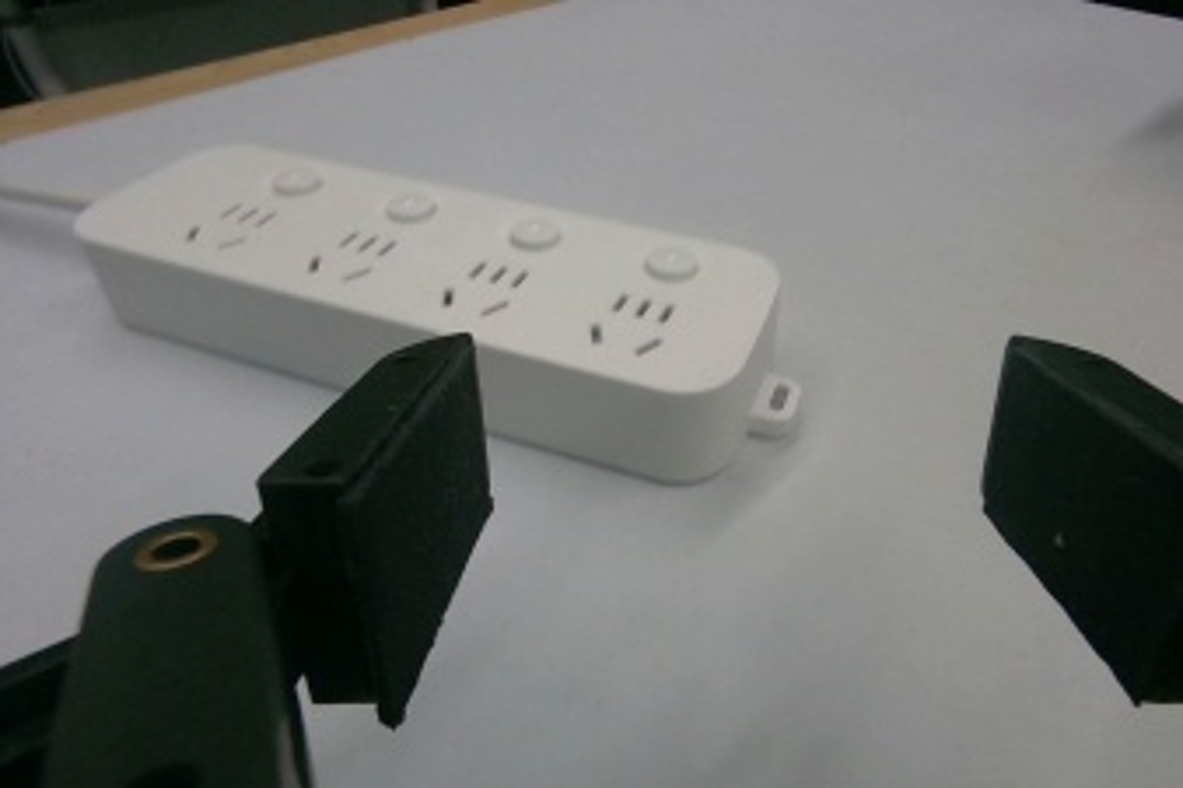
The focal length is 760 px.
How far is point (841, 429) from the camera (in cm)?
21.2
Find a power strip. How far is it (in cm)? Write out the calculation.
Location: (281, 257)
Opposite edges: (84, 210), (800, 389)
Size in pixels = √((800 - 84)² + (389 - 210)²) = 738 px
Physical size ≈ 21.7 cm
Distance from the camera = focal length × physical size / size in pixels = 760 × 21.7 / 738 = 22.3 cm
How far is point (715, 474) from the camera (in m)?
0.199
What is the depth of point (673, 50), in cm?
44.6
